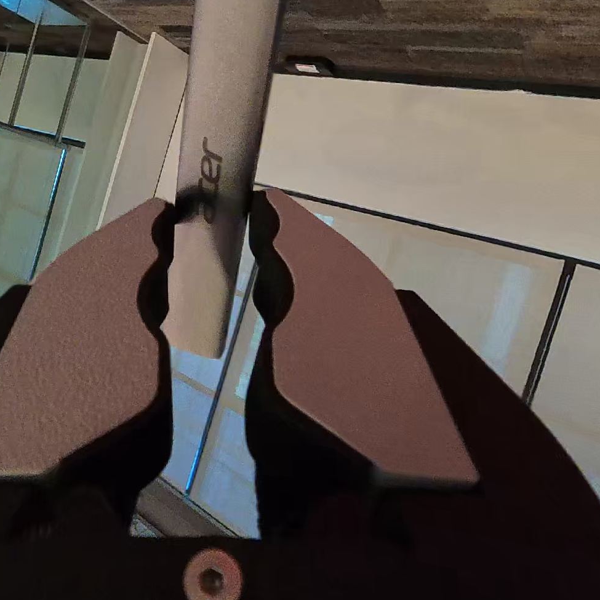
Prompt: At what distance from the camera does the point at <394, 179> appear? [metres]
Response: 2.680

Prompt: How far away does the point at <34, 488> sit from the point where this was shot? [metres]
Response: 0.061

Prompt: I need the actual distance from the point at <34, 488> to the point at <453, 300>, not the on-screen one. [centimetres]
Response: 267.8

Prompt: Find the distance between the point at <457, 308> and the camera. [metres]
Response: 2.619

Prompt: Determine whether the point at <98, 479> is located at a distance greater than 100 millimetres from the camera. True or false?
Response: false

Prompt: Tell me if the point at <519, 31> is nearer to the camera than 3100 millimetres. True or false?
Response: true

